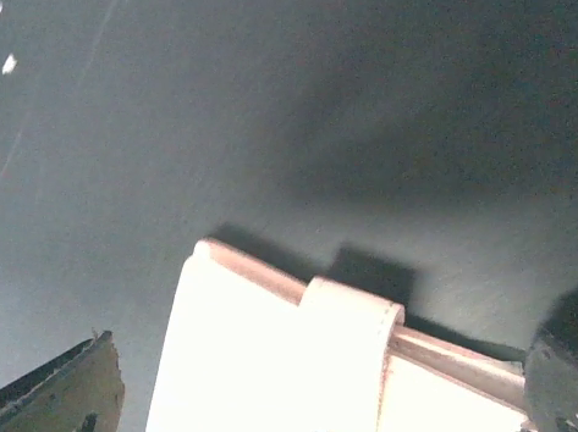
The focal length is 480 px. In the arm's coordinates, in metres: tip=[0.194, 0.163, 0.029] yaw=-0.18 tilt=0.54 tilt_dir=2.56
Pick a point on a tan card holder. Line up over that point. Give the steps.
Tan card holder: pixel (315, 403)
Spot straight below the gripper: (345, 340)
Gap right in the image ~ -0.007 m
Gap up in the image ~ -0.019 m
Image right, in the arm's axes = (cos(yaw), sin(yaw)) = (cos(-0.18), sin(-0.18)) = (0.984, -0.179)
Image up, in the arm's axes = (-sin(yaw), cos(yaw)) = (0.179, 0.984)
Move = gap right * image right + gap up * image up = -0.007 * (0.984, -0.179) + (-0.019) * (0.179, 0.984) = (-0.010, -0.017) m
New position = tip + move = (0.194, 0.163) + (-0.010, -0.017) = (0.184, 0.146) m
Distance to move = sqrt((-0.010)**2 + (-0.017)**2) = 0.01972 m
Lined up before the move (within 0.02 m)? 0.01972 < 0.02, so yes
